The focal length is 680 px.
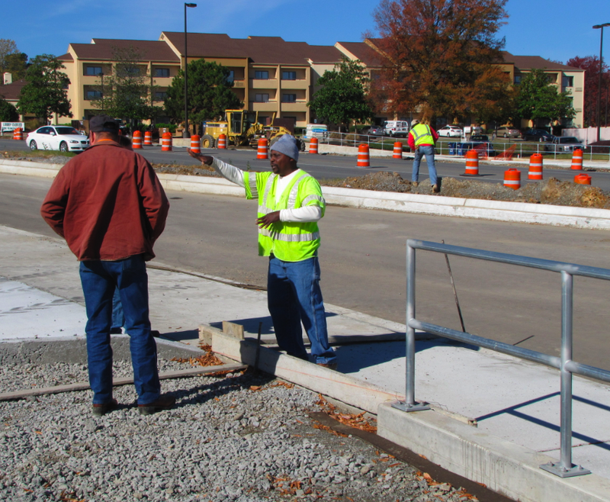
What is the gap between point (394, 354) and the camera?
17.9 ft

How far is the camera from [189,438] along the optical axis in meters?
3.79

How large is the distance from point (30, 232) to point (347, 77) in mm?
54175

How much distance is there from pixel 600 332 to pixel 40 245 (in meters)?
8.02

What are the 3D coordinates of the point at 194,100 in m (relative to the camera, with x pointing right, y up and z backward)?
(-11.27, 15.40, -69.12)

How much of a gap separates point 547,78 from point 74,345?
78.0 meters

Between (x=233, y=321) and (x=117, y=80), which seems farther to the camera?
(x=117, y=80)

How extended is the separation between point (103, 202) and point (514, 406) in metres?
2.84

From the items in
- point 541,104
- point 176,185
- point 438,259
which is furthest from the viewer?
point 541,104

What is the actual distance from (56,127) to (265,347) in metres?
31.5

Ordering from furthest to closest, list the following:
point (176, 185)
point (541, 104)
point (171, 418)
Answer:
point (541, 104) → point (176, 185) → point (171, 418)

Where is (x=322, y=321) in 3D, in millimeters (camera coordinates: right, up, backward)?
(122, -501, -4805)

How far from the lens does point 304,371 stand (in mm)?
4621

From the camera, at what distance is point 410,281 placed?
3.79 metres

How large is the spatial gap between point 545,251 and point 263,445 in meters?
7.87

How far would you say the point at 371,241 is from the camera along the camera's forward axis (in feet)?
37.5

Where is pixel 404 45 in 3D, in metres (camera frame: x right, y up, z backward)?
(6.46, 13.34, -43.88)

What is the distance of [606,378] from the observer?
9.22 ft

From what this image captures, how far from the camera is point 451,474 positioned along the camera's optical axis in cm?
345

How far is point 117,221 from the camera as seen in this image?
12.9ft

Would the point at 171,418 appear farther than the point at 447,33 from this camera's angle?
No

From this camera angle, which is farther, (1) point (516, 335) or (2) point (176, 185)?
(2) point (176, 185)

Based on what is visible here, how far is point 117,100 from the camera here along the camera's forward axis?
58.9 metres
